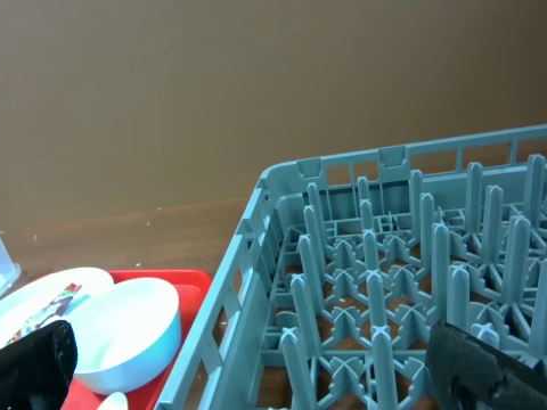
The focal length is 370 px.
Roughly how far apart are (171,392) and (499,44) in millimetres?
553

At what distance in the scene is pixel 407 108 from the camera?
1.787ft

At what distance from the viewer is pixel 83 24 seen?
54.1cm

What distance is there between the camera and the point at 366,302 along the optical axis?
0.35m

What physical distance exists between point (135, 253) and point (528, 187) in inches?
19.36

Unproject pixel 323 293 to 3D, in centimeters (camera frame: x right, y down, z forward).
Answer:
(4.5, 8.1, 34.4)

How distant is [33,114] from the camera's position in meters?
0.62

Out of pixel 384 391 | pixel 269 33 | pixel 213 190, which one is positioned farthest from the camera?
pixel 213 190

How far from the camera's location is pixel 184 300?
16.34 inches

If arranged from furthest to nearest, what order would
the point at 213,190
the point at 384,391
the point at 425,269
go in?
the point at 213,190, the point at 425,269, the point at 384,391

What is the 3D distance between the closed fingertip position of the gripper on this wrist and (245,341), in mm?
208

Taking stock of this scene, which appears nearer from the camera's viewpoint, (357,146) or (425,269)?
(425,269)

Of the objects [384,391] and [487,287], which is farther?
[487,287]

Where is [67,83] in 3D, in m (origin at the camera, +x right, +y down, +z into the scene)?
(-0.339, -0.200, 0.587)

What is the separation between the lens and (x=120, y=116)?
60.3 centimetres

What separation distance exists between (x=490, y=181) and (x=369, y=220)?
0.14 m

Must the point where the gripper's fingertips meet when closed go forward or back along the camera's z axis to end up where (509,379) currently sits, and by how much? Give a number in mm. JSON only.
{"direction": "back", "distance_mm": 26}

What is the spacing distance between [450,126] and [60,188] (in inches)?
26.91

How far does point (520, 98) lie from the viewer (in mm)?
522

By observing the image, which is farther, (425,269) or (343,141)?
(343,141)

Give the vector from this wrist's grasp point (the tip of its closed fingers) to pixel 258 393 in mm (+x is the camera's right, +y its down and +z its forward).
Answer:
(-7, 114, 197)

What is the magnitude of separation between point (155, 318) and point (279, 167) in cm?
21.8

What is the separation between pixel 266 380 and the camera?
302mm

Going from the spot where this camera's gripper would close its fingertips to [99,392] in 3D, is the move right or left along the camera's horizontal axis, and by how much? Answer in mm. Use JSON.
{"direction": "left", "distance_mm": 142}

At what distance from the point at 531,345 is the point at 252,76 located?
456 millimetres

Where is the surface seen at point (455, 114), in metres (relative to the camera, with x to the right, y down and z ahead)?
(0.258, -0.129, 0.541)

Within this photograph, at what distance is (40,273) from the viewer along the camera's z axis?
0.54 m
